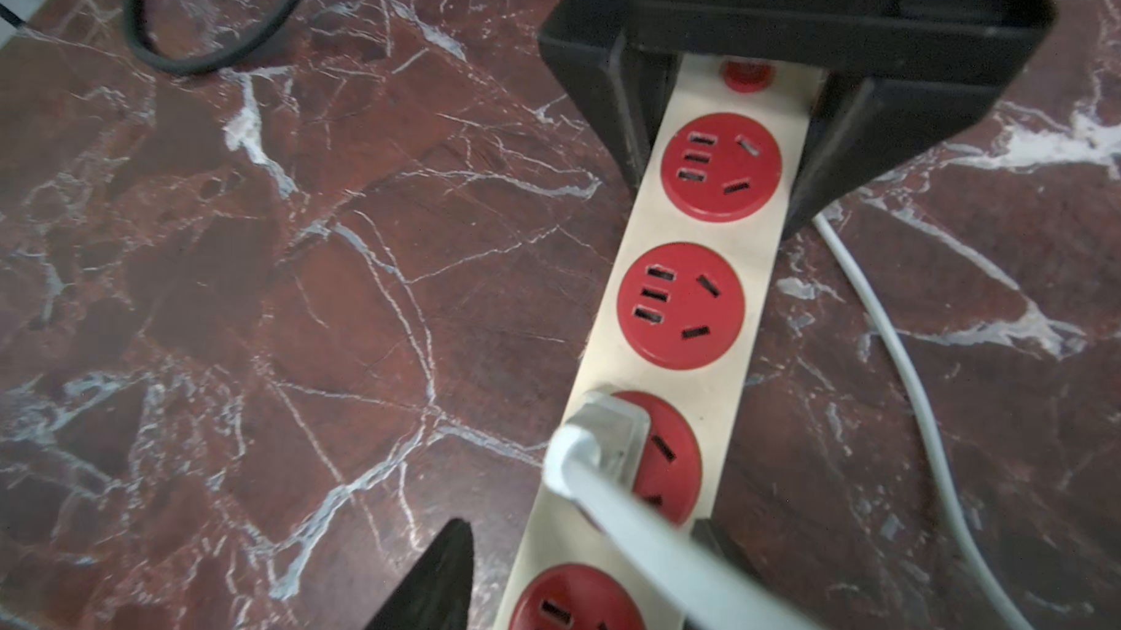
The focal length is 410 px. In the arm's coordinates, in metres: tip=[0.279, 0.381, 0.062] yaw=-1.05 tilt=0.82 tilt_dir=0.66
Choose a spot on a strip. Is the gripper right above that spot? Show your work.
Strip: at (706, 231)
Going straight down, the gripper lands at: (592, 531)
Gap right in the picture ~ 0.036 m
Gap up in the picture ~ 0.079 m
Picture right, in the arm's axes = (cos(yaw), sin(yaw)) = (cos(-1.05), sin(-1.05)) = (0.498, -0.867)
Picture up, in the arm's axes = (-sin(yaw), cos(yaw)) = (0.867, 0.498)
Move = gap right * picture right + gap up * picture up = 0.036 * (0.498, -0.867) + 0.079 * (0.867, 0.498) = (0.086, 0.008) m
Target = tip + move = (0.279, 0.381) + (0.086, 0.008) = (0.365, 0.389) m
Length of the move = sqrt(0.086**2 + 0.008**2) = 0.086 m
Lined up (within 0.02 m)? 0.086 >= 0.02, so no
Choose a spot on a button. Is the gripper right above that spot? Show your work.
Button: at (747, 76)
Going straight down, the gripper lands at: (592, 531)
Gap right in the picture ~ 0.053 m
Gap up in the picture ~ 0.130 m
Picture right, in the arm's axes = (cos(yaw), sin(yaw)) = (cos(-1.05), sin(-1.05)) = (0.498, -0.867)
Picture up, in the arm's axes = (-sin(yaw), cos(yaw)) = (0.867, 0.498)
Move = gap right * picture right + gap up * picture up = 0.053 * (0.498, -0.867) + 0.130 * (0.867, 0.498) = (0.139, 0.019) m
Target = tip + move = (0.279, 0.381) + (0.139, 0.019) = (0.418, 0.400) m
Length of the move = sqrt(0.139**2 + 0.019**2) = 0.140 m
Lined up (within 0.02 m)? 0.140 >= 0.02, so no
